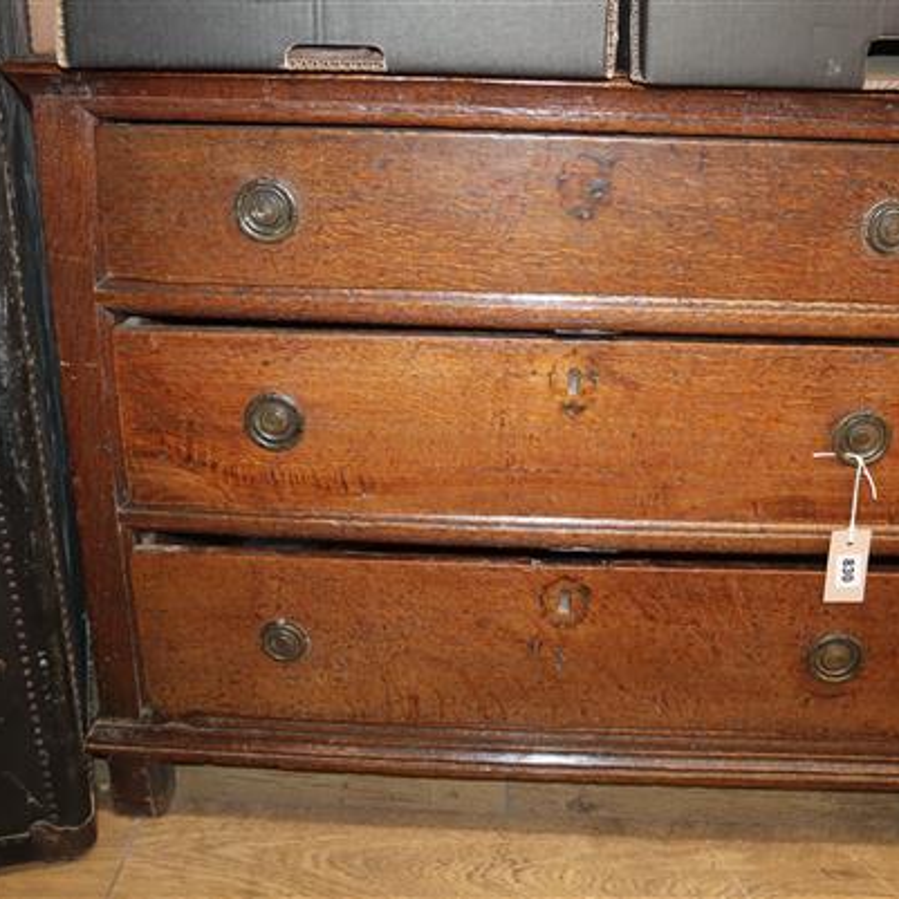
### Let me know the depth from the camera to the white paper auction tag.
5.7 ft

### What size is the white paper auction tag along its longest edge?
0.2 ft

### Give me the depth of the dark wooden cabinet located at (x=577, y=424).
5.6 ft

